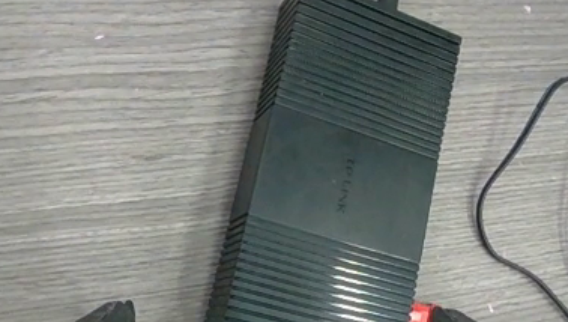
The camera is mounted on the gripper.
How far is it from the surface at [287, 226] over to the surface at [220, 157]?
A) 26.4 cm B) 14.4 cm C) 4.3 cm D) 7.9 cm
C
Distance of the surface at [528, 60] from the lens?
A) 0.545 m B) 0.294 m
B
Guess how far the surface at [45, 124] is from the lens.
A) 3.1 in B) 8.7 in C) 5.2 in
B
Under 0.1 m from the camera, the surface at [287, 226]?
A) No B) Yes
A
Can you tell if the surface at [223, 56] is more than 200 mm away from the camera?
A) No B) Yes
B
